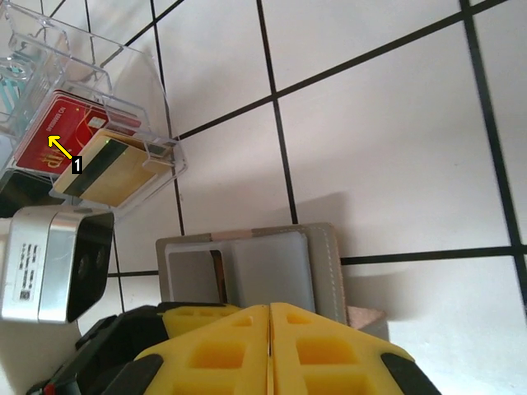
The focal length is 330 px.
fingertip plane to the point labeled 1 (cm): 15
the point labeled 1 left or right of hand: left
